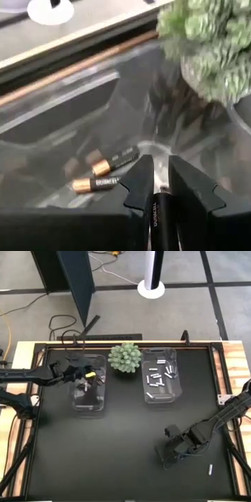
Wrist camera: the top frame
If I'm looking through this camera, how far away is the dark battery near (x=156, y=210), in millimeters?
80 millimeters.
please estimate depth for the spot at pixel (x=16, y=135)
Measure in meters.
0.216 meters.
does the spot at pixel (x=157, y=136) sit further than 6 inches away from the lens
Yep.
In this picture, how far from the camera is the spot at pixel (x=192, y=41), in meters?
0.161 meters.
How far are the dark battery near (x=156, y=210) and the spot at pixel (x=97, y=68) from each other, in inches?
8.1 inches.
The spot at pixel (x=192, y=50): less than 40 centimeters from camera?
Yep.
